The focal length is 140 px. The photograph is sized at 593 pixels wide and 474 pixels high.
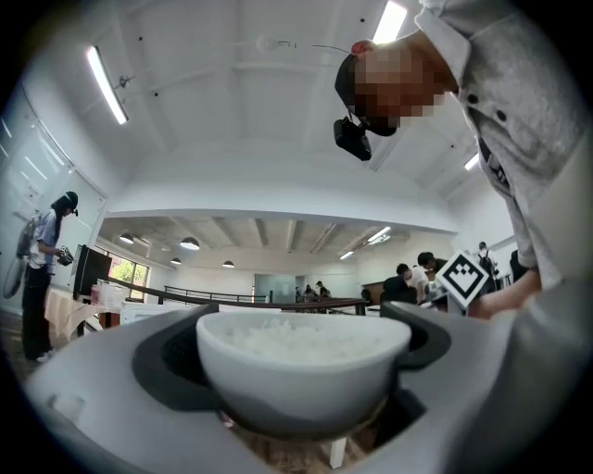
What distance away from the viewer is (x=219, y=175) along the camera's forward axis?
1981 millimetres

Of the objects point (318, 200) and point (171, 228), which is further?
point (171, 228)

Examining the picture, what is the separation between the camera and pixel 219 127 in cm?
201.7

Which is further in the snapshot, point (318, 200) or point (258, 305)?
point (318, 200)

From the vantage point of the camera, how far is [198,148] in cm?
217.7

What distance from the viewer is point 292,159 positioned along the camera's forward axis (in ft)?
7.559

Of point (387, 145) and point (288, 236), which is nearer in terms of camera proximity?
point (387, 145)

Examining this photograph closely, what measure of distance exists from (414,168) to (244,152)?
12.085ft

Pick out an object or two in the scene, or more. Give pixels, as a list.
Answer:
- bowl (305, 367)

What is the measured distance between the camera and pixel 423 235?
385.3 cm

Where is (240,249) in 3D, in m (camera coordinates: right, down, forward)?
(-3.034, 0.644, 6.854)

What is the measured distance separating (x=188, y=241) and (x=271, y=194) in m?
2.773

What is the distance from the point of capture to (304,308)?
4.995ft

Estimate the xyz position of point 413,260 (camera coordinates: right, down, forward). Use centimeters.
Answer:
(404.9, 83.9, 411.4)

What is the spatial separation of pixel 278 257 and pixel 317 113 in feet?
20.406

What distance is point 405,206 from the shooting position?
7.583 feet

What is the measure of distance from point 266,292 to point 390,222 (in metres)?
6.814

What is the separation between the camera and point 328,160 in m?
2.431
